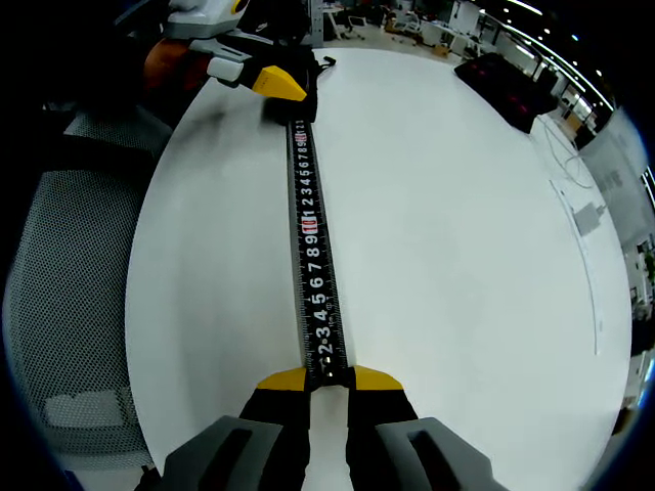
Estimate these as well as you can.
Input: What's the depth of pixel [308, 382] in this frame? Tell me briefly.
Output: Somewhere near 0.089 m.
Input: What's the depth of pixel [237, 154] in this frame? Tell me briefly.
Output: Somewhere near 0.185 m.
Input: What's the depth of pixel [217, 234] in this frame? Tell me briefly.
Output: Somewhere near 0.155 m.
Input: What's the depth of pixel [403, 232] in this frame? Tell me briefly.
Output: Somewhere near 0.151 m.
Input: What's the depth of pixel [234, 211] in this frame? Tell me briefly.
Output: Somewhere near 0.161 m.
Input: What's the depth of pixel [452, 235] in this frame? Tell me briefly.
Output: Somewhere near 0.151 m.
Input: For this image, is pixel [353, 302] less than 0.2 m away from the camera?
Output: yes
